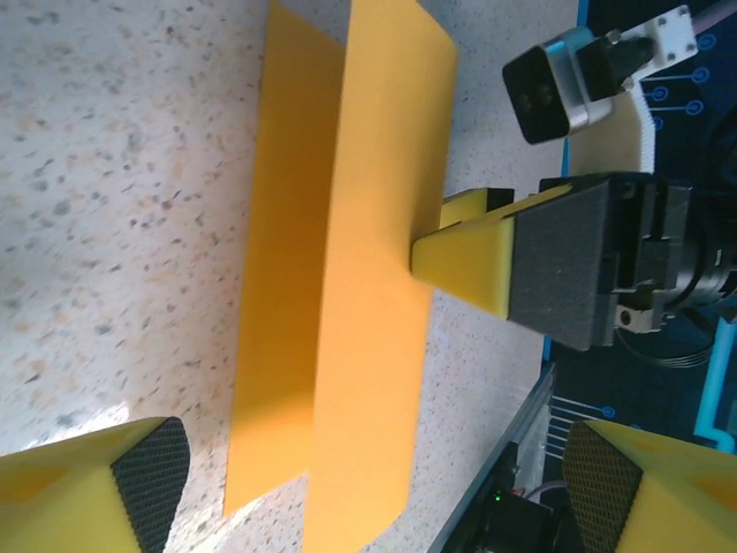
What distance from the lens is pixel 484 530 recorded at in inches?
18.14

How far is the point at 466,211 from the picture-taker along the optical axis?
9.27 inches

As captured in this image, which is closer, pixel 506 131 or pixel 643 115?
pixel 643 115

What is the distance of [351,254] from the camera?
14.7 cm

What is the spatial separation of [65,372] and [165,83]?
8.7 centimetres

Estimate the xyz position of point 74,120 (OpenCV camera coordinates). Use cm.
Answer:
(-7.5, -4.0, 11.3)

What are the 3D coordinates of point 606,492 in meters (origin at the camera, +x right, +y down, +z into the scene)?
(0.041, 0.038, 0.077)

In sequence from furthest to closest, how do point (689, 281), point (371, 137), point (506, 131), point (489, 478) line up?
1. point (489, 478)
2. point (506, 131)
3. point (689, 281)
4. point (371, 137)

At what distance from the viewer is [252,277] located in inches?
6.74

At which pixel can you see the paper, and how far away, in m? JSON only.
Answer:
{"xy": [347, 265], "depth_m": 0.146}

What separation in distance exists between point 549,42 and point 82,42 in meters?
0.170

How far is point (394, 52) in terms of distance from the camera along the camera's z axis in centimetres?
15.0

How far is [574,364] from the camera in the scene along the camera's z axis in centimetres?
70.0

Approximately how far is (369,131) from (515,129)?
29.2 cm

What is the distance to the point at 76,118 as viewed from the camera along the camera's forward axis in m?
0.114

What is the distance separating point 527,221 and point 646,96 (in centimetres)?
57.1

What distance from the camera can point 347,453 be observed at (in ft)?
0.520
